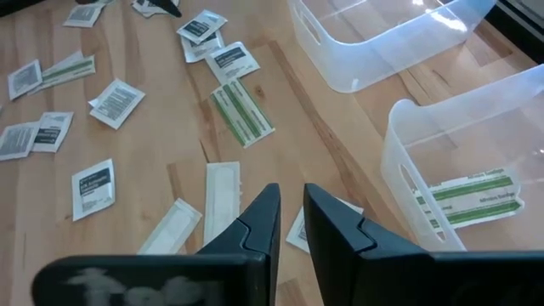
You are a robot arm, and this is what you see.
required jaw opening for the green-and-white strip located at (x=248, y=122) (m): 0.039
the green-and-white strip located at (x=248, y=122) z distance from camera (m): 0.308
